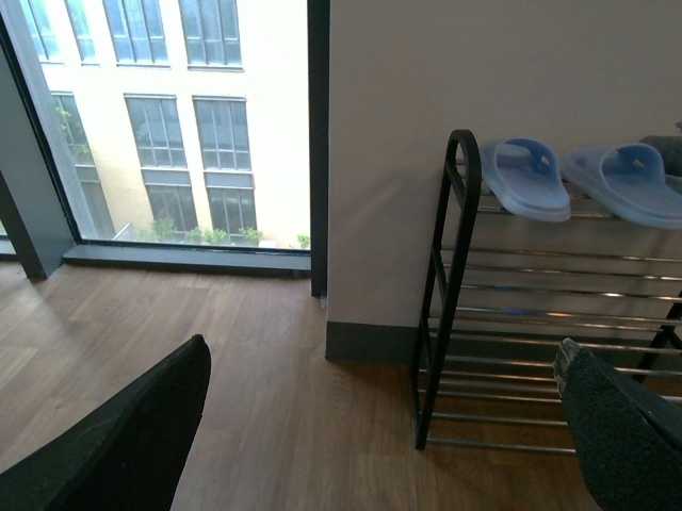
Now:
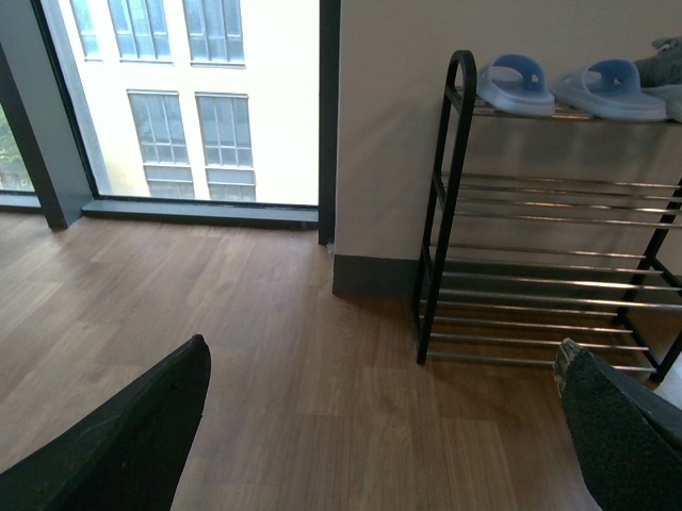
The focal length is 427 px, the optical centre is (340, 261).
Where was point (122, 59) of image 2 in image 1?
[118, 63]
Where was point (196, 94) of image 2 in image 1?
[193, 97]
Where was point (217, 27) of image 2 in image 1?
[214, 30]
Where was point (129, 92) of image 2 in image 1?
[126, 96]
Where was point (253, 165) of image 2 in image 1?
[251, 168]
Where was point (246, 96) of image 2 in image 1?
[244, 99]
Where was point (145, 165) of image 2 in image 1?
[143, 169]
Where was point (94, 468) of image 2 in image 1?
on the gripper
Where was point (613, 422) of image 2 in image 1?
on the gripper
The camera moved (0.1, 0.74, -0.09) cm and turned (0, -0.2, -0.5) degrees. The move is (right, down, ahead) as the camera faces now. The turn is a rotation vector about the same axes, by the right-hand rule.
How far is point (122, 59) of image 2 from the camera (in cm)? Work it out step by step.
Match in image 1: (118, 63)
Lens distortion: small
Without the rotation = (118, 63) rotated by (0, 0.2, 0.5) degrees = (122, 61)
Shift in y = 61 - 59 = 2 px, too small to triangulate
Depth: about 135.8 cm
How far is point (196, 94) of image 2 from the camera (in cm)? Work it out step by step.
Match in image 1: (193, 97)
Lens distortion: small
Without the rotation = (193, 97) rotated by (0, 0.2, 0.5) degrees = (196, 96)
Shift in y = 96 - 94 = 2 px, too small to triangulate
Depth: about 139.4 cm
